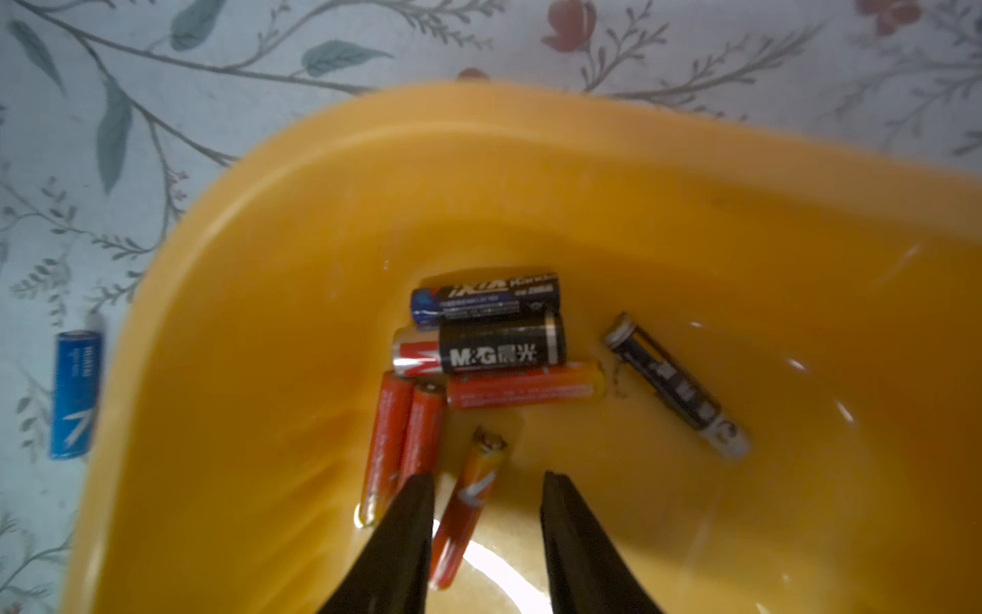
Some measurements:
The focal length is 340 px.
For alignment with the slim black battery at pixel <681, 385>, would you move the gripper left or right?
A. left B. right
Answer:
B
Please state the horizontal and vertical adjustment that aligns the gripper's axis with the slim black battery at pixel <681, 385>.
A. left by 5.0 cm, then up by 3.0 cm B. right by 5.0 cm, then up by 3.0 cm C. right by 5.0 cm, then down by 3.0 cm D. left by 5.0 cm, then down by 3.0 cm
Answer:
B
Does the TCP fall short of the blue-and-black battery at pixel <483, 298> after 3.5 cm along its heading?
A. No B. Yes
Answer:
A
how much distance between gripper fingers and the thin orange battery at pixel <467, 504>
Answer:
0.9 cm
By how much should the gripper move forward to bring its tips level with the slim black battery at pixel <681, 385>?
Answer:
0.8 cm
